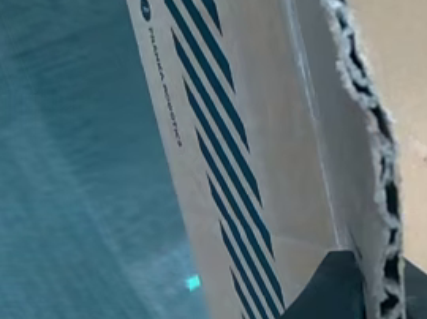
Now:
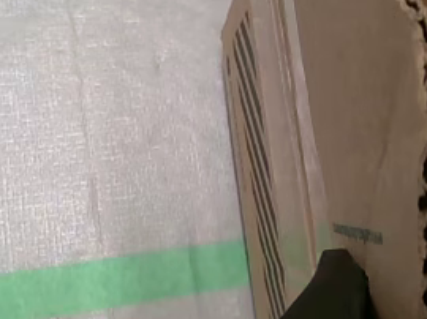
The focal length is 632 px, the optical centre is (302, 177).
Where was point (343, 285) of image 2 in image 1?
on the gripper
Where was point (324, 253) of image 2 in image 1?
on the gripper
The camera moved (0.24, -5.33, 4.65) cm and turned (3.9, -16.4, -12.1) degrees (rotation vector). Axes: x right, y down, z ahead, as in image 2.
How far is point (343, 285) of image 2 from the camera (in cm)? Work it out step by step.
Same point in image 1: it moves with the camera, so can't triangulate
Depth ≈ 9.0 cm
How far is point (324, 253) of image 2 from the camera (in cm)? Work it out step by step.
Same point in image 1: it moves with the camera, so can't triangulate
Depth ≈ 10.6 cm
